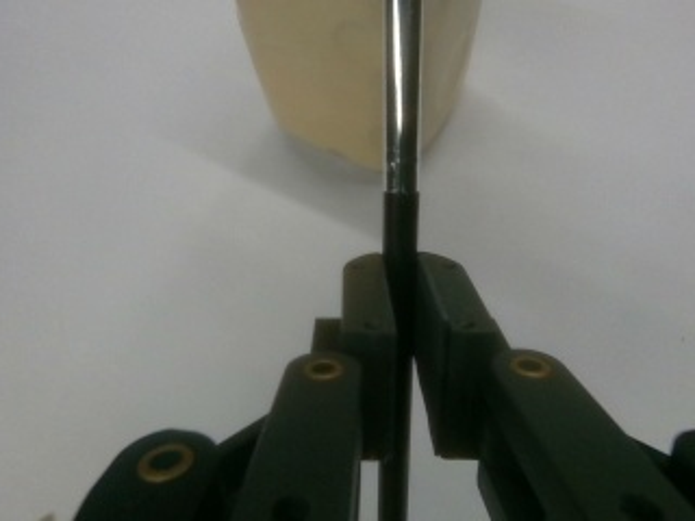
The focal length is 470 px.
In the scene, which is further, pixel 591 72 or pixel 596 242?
pixel 591 72

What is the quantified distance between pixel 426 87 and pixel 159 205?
14.3 centimetres

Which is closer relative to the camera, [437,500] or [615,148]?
[437,500]

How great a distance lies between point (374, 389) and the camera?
2.90 inches

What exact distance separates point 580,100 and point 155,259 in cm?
23.0

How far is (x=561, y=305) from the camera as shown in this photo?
0.204 metres

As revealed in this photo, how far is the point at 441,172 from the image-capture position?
23.3cm

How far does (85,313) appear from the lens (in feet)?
0.722

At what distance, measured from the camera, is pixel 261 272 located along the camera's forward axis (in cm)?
22.1

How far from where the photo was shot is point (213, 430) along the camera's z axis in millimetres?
195

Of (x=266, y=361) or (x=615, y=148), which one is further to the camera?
(x=615, y=148)

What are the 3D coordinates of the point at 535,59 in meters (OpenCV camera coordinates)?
(0.103, -0.110, 0.256)

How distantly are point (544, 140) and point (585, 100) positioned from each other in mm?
34

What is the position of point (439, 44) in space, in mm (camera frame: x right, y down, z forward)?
(33, -78, 170)

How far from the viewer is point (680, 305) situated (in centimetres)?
20.0

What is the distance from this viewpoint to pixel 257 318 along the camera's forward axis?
213mm

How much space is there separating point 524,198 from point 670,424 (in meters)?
0.112

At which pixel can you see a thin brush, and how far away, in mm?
(398, 107), 89 mm
